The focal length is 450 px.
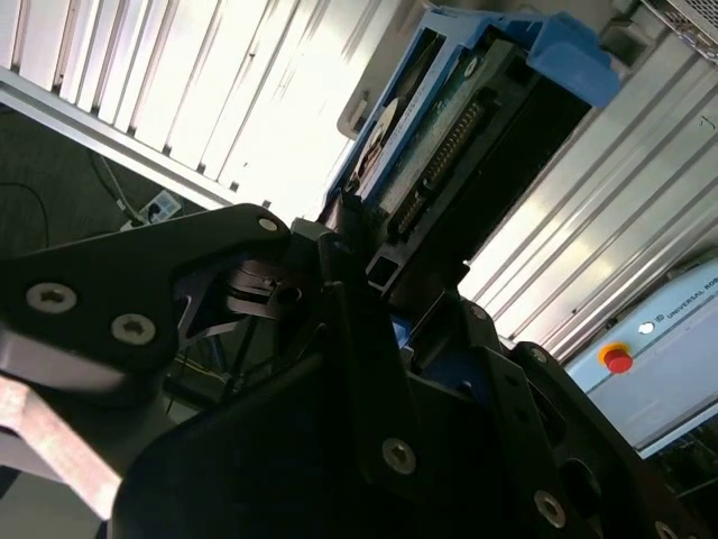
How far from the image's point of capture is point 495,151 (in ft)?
0.352

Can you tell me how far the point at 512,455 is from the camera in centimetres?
7.6

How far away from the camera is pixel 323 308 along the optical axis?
3.79 inches

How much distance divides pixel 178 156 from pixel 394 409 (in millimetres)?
478

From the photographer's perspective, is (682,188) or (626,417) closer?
(682,188)

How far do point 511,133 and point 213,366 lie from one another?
5.759ft

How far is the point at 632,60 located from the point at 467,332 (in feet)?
1.277

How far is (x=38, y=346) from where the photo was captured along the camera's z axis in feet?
0.197

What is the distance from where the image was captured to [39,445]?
0.215 ft

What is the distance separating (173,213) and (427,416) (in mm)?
1473

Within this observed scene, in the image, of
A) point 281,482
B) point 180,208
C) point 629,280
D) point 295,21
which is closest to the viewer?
point 281,482

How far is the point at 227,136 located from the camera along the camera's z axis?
1.544 ft

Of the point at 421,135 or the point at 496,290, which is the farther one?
the point at 496,290

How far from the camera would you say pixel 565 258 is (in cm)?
52.7

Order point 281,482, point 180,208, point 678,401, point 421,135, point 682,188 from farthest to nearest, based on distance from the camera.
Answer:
point 180,208 → point 678,401 → point 682,188 → point 421,135 → point 281,482

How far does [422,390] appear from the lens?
87mm

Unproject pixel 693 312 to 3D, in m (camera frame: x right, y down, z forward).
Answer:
(0.394, 0.053, 0.514)

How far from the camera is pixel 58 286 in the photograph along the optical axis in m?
0.068

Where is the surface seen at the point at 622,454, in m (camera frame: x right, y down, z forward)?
(0.056, 0.040, 0.093)

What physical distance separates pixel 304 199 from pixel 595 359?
1.337 feet

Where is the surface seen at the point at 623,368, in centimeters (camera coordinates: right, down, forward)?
(32.1, 12.2, 53.1)

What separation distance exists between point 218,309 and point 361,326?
0.121 feet

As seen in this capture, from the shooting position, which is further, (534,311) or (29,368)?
(534,311)
